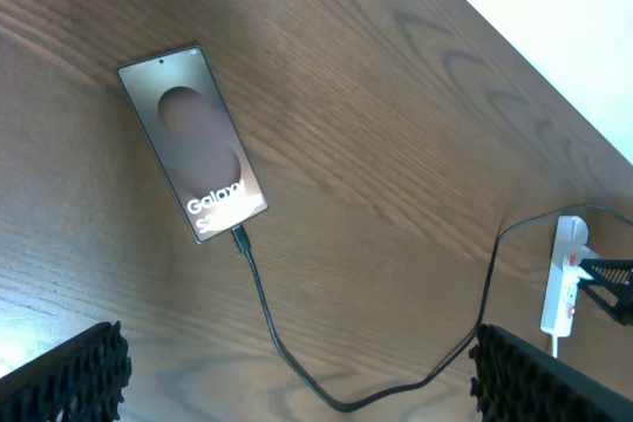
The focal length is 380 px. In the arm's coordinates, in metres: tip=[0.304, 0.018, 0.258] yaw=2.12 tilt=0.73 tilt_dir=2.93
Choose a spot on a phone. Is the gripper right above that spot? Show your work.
Phone: at (170, 87)
Where the gripper would land: (141, 261)
Error right in the image ~ 0.017 m
Error up in the image ~ 0.150 m
Image right, in the arm's axes = (cos(yaw), sin(yaw)) = (cos(2.12), sin(2.12)) = (-0.522, 0.853)
Image up, in the arm's axes = (-sin(yaw), cos(yaw)) = (-0.853, -0.522)
Move = error right * image right + error up * image up = 0.017 * (-0.522, 0.853) + 0.150 * (-0.853, -0.522) = (-0.137, -0.064) m
New position = tip + move = (0.304, 0.018) + (-0.137, -0.064) = (0.167, -0.046) m
Length of the move = sqrt((-0.137)**2 + (-0.064)**2) = 0.151 m
Lined up (within 0.02 m)? 0.151 >= 0.02, so no
